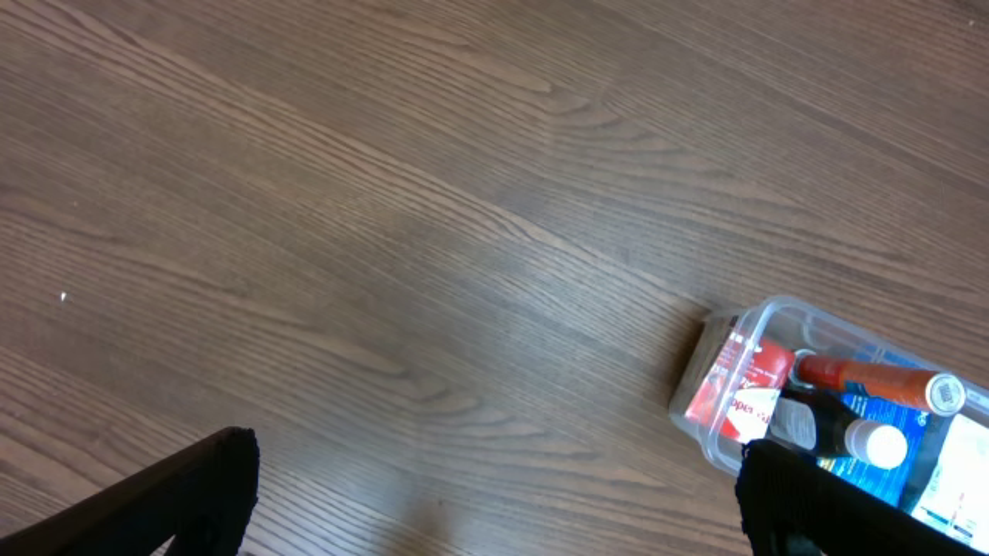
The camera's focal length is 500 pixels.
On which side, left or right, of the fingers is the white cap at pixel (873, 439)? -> right
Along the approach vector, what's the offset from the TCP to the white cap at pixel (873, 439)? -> 18.8 centimetres
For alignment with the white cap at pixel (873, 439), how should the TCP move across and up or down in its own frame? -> right by 25.8 centimetres, then down by 17.6 centimetres
